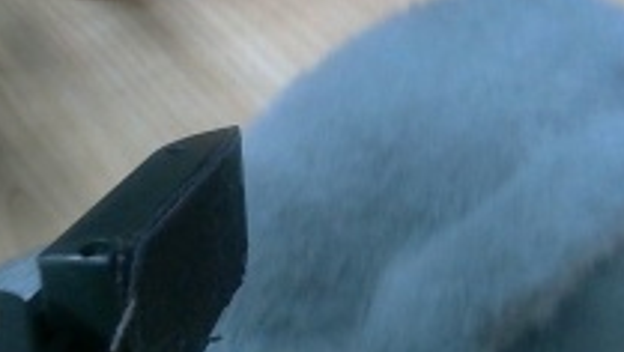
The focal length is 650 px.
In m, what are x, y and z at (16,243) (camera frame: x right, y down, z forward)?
(-0.093, 0.021, 0.227)

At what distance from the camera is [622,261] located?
178 millimetres

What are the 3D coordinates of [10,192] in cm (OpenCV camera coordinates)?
(-10.1, 0.5, 24.1)

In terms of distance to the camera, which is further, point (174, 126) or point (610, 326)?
point (174, 126)

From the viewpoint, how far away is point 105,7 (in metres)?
0.302

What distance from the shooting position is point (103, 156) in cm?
24.7

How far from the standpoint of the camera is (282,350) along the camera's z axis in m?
0.160

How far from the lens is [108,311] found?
6.9 centimetres

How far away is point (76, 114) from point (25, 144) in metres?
0.020

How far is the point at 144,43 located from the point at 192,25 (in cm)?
2.1

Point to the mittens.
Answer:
(461, 201)

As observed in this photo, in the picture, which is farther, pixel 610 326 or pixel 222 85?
pixel 222 85

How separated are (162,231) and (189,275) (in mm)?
10

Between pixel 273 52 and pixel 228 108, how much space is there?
3.4cm

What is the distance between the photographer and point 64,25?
297 mm

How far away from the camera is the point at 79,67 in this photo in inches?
10.99

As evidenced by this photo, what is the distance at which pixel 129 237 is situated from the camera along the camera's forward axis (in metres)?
0.071
